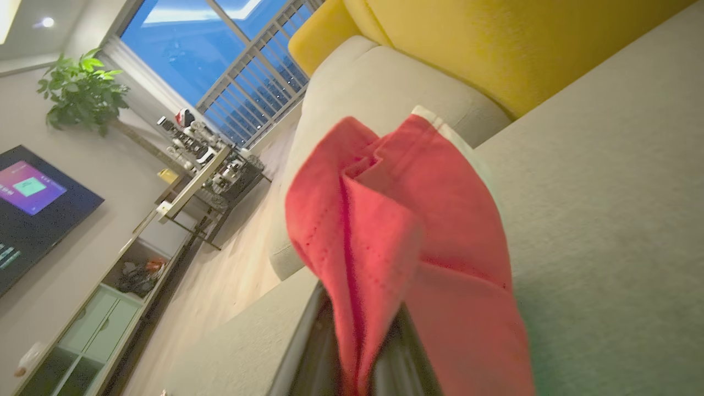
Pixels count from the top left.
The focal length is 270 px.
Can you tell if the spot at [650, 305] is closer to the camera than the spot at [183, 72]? Yes
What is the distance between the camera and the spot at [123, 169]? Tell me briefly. Maybe 251 centimeters.
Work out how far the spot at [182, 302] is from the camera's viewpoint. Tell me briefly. 183 centimeters from the camera.
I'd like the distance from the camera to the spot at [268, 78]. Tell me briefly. Approximately 307 centimeters.
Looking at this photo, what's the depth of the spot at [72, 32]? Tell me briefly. That's 252 centimeters.
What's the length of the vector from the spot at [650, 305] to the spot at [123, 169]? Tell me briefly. Roughly 333 centimeters in a straight line.
